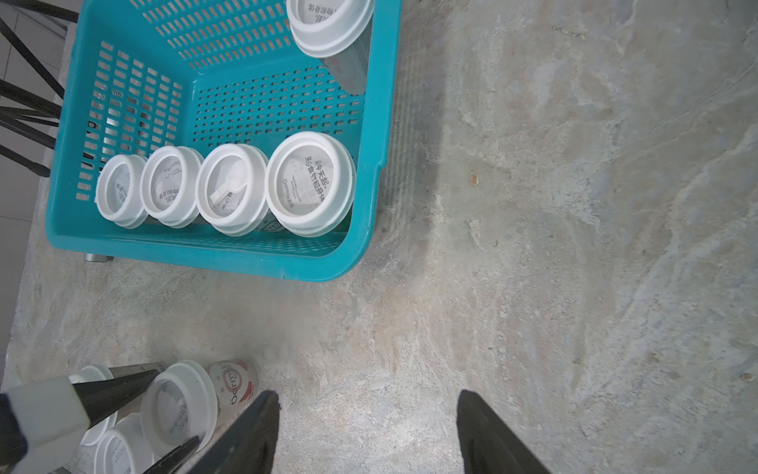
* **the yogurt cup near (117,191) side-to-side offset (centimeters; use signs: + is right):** -28
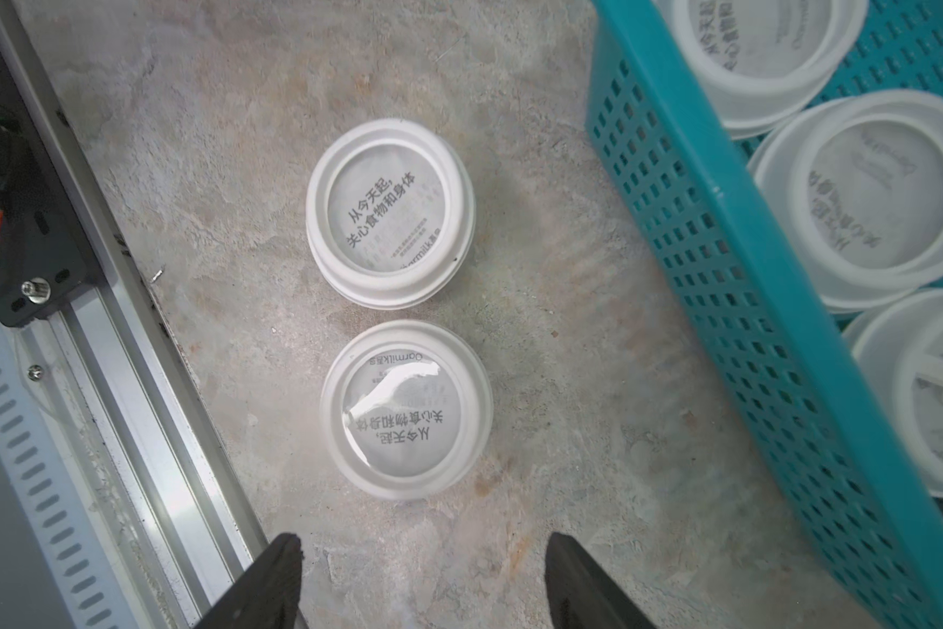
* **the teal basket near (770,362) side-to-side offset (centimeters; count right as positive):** 14
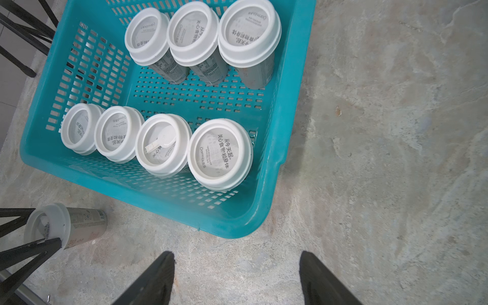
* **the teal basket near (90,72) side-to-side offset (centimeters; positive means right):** -25
